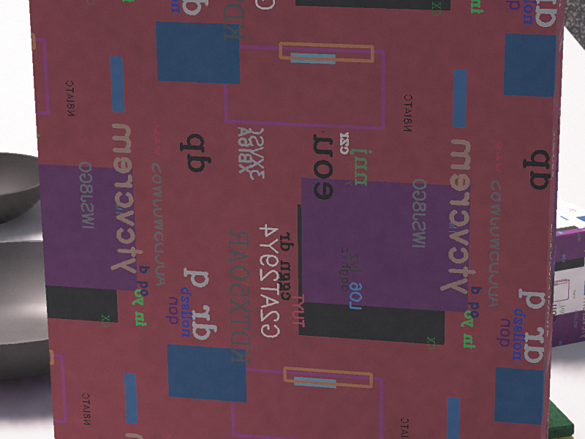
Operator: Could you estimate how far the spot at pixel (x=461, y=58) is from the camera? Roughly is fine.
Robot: 0.72 m.
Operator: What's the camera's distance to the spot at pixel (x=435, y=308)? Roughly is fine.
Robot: 0.76 m.
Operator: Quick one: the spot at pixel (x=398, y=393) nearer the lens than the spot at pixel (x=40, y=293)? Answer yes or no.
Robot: Yes.
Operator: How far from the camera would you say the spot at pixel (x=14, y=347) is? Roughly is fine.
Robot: 0.97 m.
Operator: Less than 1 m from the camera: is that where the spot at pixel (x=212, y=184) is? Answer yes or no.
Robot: Yes.
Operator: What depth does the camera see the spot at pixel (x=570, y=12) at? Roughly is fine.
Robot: 5.06 m.
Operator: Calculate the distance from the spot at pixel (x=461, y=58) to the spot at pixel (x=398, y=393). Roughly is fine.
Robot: 0.15 m.
